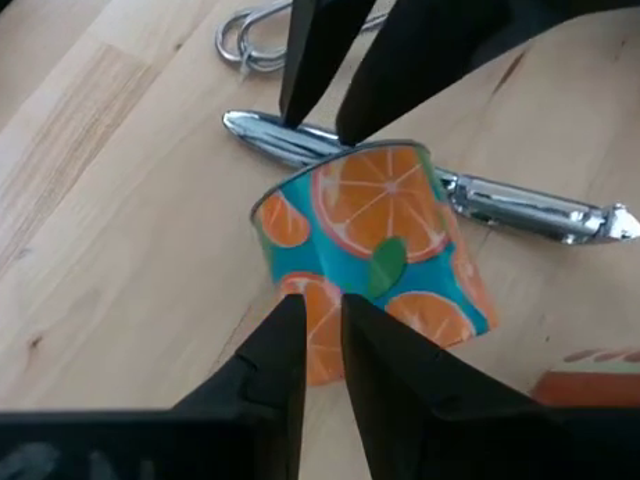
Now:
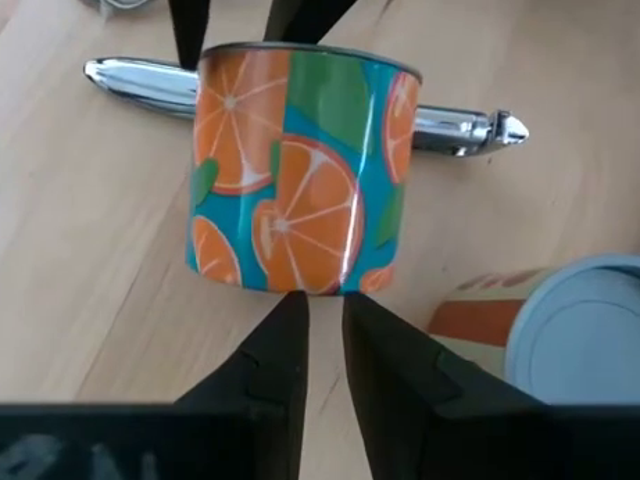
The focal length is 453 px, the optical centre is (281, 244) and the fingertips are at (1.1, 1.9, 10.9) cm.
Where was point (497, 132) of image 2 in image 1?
[609, 226]
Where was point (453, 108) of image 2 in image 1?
[564, 198]
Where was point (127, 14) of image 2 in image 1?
[261, 75]
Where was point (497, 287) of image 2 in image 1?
[618, 362]
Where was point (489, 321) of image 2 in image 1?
[614, 392]
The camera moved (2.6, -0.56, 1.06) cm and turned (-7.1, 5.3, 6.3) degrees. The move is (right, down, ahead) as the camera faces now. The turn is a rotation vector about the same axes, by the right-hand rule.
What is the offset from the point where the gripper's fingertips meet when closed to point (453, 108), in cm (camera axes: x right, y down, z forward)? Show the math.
In image 1: (564, 198)
Lens distortion: small
Without the rotation = (564, 198) rotated by (7.1, -5.3, -6.3) degrees = (505, 116)
Parallax in x = 505 − 453 = 52 px
Pixels from centre = 505 − 281 = 224 px
Depth = (focal length × move right − pixels from centre × move ahead) / parallax = (453 × 2.6 − 224 × 1.06) / 52 = (1177.8 − 237.44) / 52 = 940.36 / 52 = 18.1 cm
Right of the camera = (x − centre x) × depth / focal length = (453 − 281) × 18.1 / 453 = 6.9 cm
Down from the camera = (y − centre y) × depth / focal length = (108 − 244) × 18.1 / 453 = -5.4 cm
Offset = (right, down, depth) − fingertips = (6.9, -5.4, 18.1) − (1.1, 1.9, 10.9) = (5.8, -7.3, 7.2) cm
Between the fingers? no
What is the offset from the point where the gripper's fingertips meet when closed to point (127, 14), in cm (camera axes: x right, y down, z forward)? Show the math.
In image 1: (261, 75)
Lens distortion: small
Without the rotation = (261, 75) rotated by (7.1, -5.3, -6.3) degrees = (193, 11)
Parallax in x = 193 − 127 = 66 px
Pixels from centre = 193 − 281 = -88 px
Depth = (focal length × move right − pixels from centre × move ahead) / parallax = (453 × 2.6 − (-88) × 1.06) / 66 = (1177.8 − (-93.28)) / 66 = 1271.08 / 66 = 19.3 cm
Right of the camera ≈ -6.6 cm
Down from the camera ≈ -10.0 cm
Offset = (right, down, depth) − fingertips = (-6.6, -10.0, 19.3) − (1.1, 1.9, 10.9) = (-7.7, -11.9, 8.4) cm
Between the fingers? no
